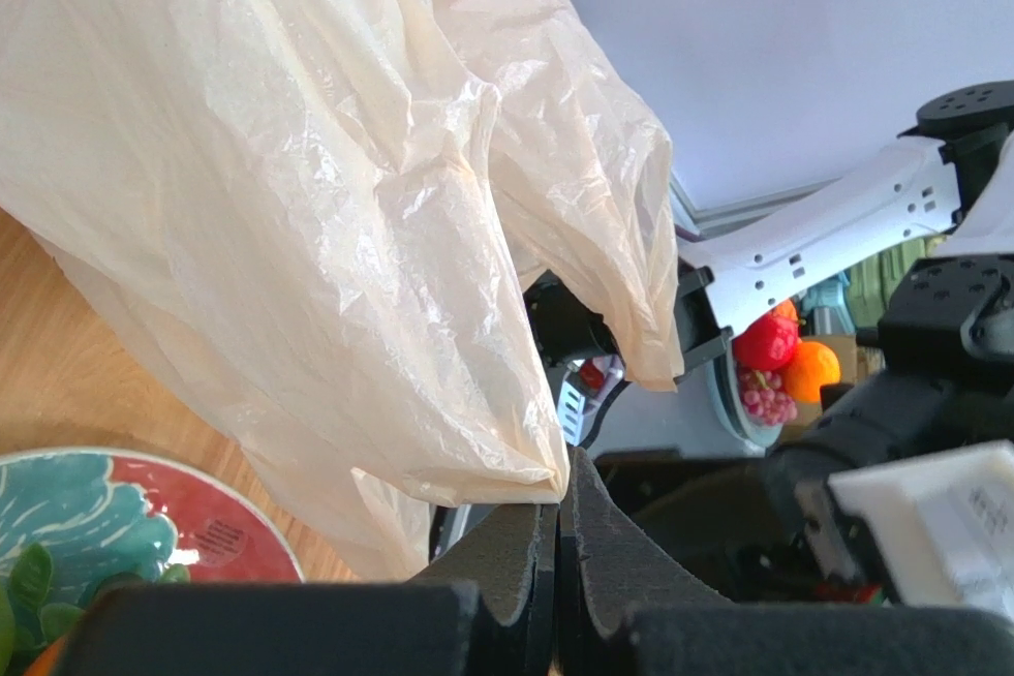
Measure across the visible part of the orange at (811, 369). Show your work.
Physical size ≈ 7.6 cm
Edges: (788, 393), (831, 350)
Size in the image = √((831 - 788)² + (393 - 350)²) = 61 px
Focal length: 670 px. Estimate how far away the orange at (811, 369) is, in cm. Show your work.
Distance = focal length × physical size / size in the image = 670 × 7.6 / 61 = 83.5 cm
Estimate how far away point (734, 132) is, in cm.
72.8
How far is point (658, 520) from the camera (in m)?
0.206
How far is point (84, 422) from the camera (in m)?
0.286
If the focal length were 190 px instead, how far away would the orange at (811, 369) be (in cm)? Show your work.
Distance = focal length × physical size / size in the image = 190 × 7.6 / 61 = 23.7 cm
